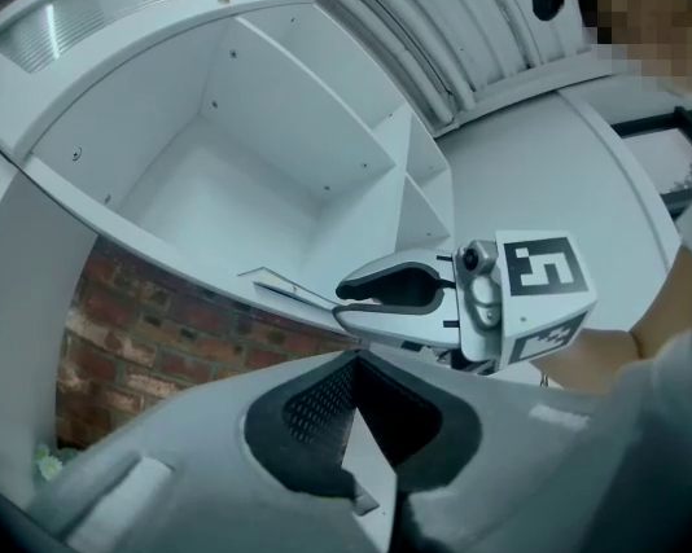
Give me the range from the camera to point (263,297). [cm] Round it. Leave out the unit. 17
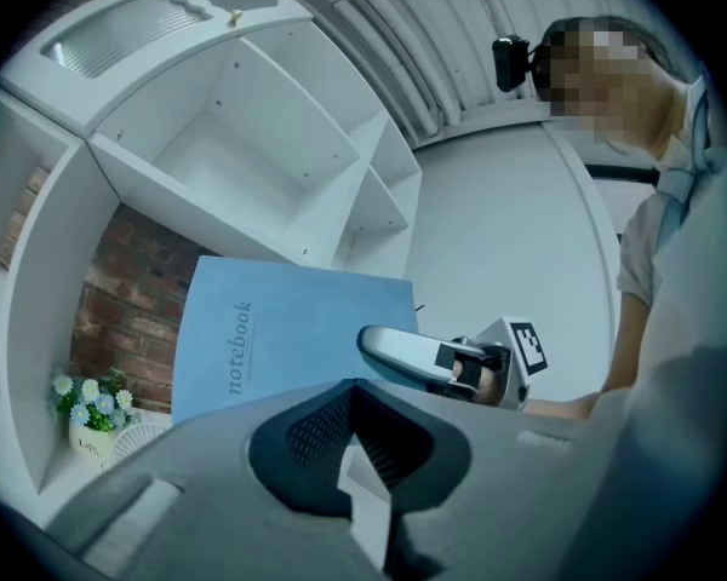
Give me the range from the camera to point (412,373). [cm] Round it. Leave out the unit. 13
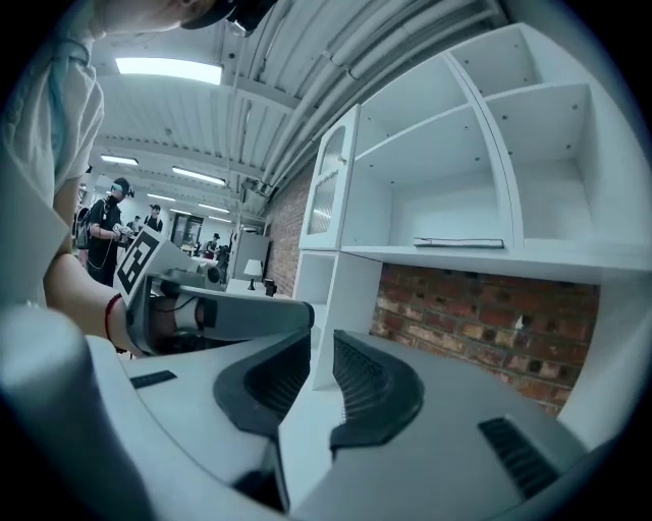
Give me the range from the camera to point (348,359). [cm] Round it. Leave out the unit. 9
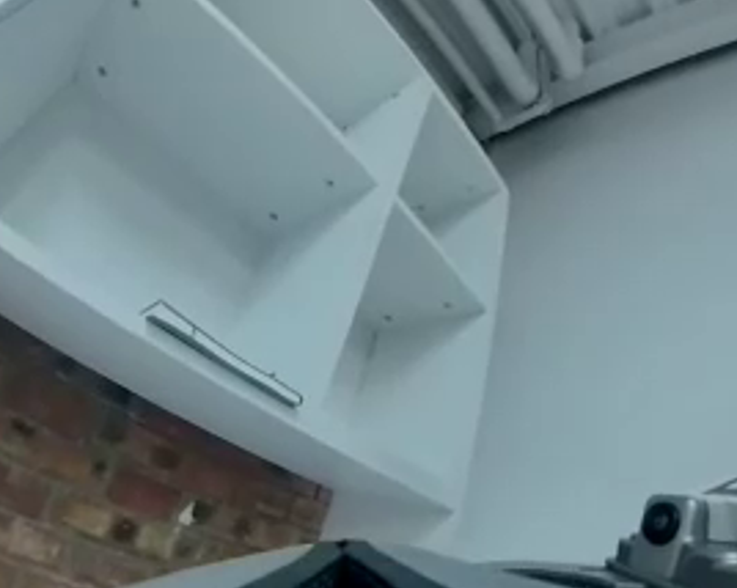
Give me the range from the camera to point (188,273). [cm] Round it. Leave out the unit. 57
